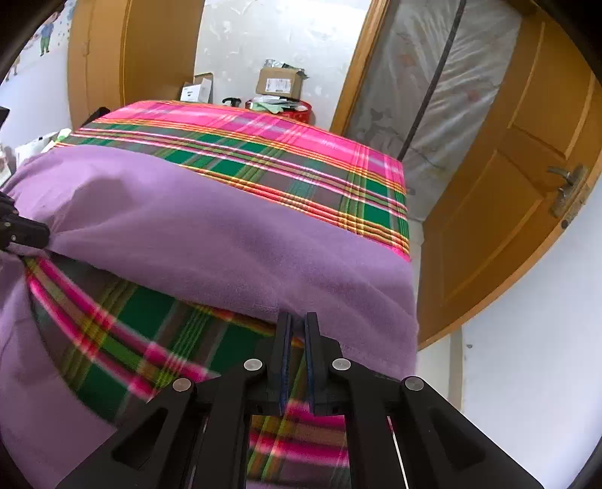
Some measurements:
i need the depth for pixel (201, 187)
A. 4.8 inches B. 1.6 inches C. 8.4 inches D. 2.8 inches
C. 8.4 inches
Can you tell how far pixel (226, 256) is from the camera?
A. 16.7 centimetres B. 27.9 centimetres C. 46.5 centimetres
A. 16.7 centimetres
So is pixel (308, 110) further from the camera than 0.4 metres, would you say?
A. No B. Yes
B. Yes
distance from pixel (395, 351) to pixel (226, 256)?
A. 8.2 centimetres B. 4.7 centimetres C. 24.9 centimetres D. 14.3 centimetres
D. 14.3 centimetres
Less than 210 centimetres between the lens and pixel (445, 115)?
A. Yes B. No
A. Yes
